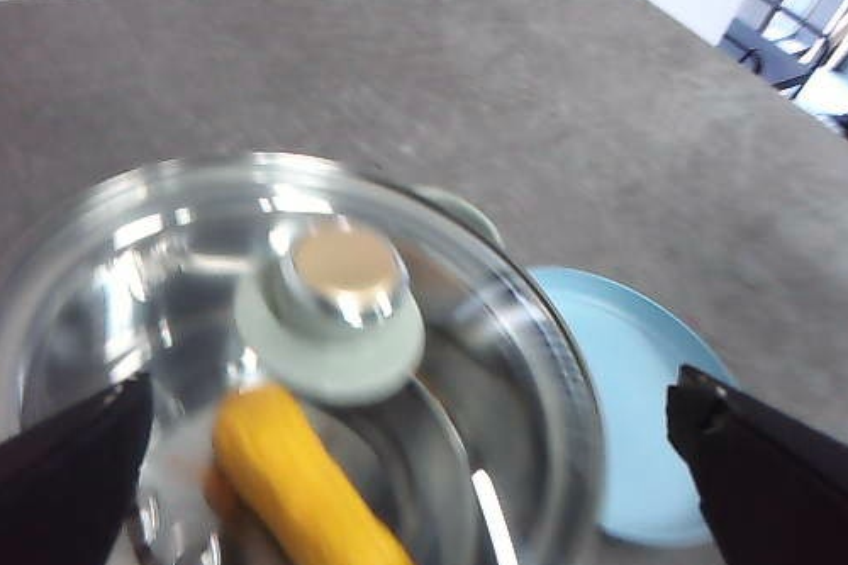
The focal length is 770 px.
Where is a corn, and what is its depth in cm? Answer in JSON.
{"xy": [316, 511], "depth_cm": 31.7}
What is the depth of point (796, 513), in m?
0.098
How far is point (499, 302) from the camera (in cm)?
37.3
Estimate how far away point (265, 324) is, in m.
0.280
